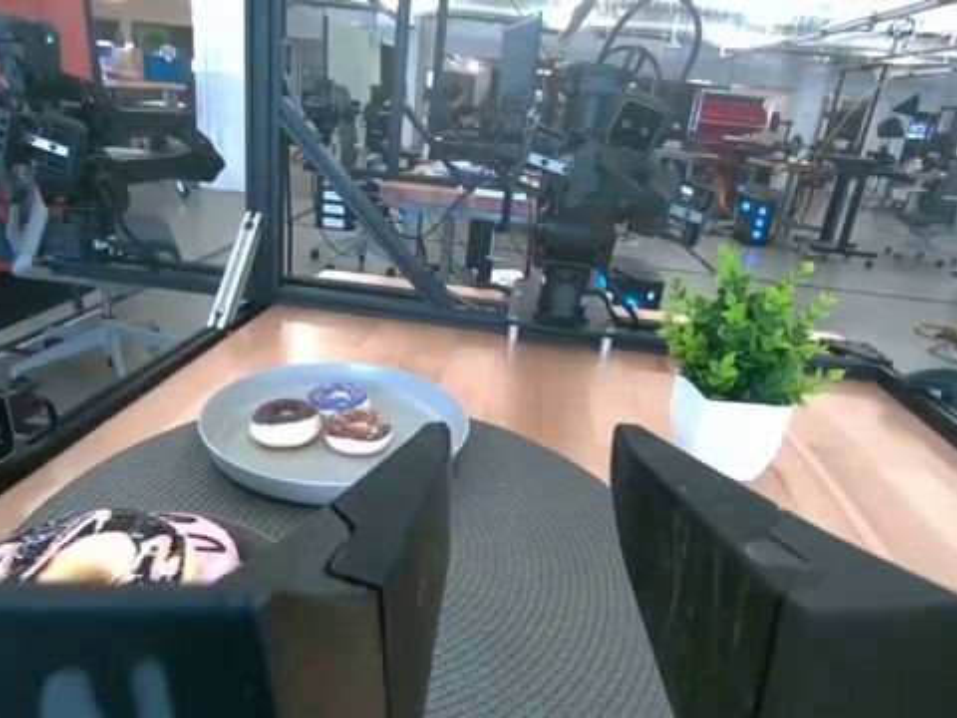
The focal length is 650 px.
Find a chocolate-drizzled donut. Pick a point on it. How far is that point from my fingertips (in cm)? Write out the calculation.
Where the fingertips would meet: at (524, 471), depth ≈ 10.9 cm
Chocolate-drizzled donut: at (288, 419), depth ≈ 46.0 cm
Forward = object depth − fingertip depth = 46.0 − 10.9 = 35.1 cm
Right of the fingertips ≈ -13.3 cm
Down from the fingertips ≈ 2.4 cm
Straight-line distance = √(forward² + right² + down²) = √(35.1² + (-13.3)² + 2.4²) = 37.6 cm
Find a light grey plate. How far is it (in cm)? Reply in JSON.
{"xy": [292, 479], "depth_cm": 38.5}
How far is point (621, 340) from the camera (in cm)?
74.5
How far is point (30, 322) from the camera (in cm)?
275.1
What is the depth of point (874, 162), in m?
3.491
